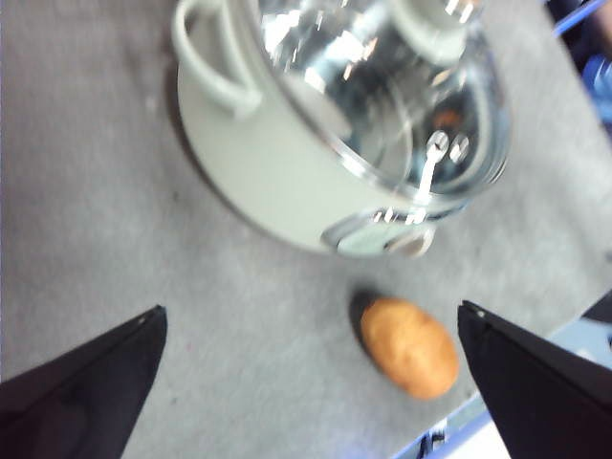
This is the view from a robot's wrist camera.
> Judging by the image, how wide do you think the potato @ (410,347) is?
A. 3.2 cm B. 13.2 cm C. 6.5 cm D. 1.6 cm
C
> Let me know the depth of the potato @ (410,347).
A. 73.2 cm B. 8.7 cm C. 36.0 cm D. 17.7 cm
C
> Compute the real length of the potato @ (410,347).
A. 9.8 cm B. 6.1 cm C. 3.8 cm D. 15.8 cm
A
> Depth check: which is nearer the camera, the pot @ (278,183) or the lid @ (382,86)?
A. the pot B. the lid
A
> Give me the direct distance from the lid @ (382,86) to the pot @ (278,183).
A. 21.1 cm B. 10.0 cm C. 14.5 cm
A
